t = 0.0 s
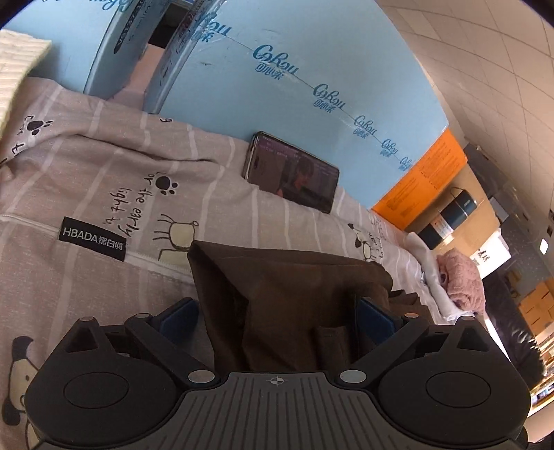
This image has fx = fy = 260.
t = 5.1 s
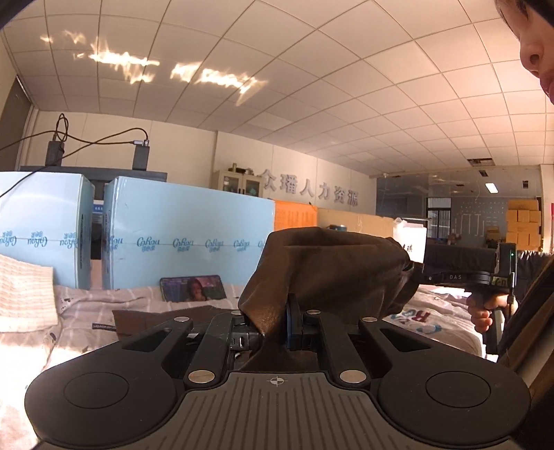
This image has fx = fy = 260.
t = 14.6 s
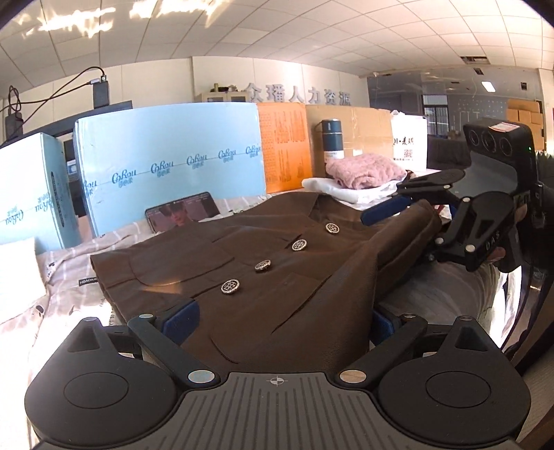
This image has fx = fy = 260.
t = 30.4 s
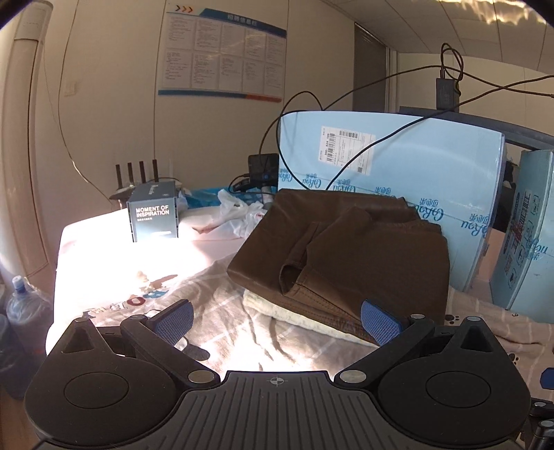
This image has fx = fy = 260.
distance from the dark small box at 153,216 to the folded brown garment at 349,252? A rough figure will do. About 16 inches.
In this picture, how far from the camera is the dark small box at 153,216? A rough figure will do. About 20 inches.
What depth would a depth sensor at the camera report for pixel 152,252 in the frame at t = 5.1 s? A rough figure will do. About 21 inches.
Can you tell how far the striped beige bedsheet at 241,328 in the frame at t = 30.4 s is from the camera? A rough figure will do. About 11 inches.
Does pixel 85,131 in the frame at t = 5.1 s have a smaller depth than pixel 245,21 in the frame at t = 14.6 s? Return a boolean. False
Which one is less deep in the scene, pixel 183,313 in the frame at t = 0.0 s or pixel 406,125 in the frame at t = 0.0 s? Pixel 183,313 in the frame at t = 0.0 s.
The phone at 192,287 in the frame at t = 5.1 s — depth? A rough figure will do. About 23 inches.
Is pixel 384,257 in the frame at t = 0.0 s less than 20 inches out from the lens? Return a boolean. True
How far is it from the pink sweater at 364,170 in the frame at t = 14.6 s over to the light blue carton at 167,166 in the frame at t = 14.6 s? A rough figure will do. About 18 inches.
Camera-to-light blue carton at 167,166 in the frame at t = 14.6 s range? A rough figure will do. About 20 inches.
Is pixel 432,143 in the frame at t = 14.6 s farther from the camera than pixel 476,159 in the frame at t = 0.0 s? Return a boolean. False
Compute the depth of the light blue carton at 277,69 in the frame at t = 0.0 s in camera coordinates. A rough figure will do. About 9 inches.
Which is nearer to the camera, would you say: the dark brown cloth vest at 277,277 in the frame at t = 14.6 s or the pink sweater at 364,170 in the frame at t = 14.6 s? The dark brown cloth vest.
